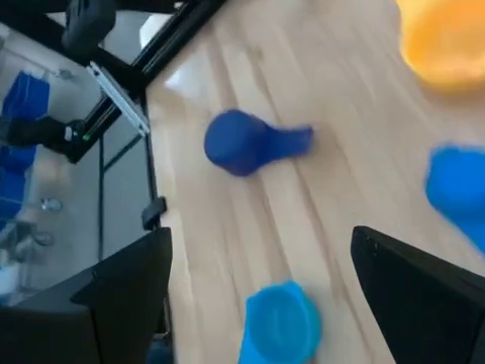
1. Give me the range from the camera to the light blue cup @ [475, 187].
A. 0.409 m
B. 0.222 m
B
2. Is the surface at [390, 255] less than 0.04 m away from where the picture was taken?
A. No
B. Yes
A
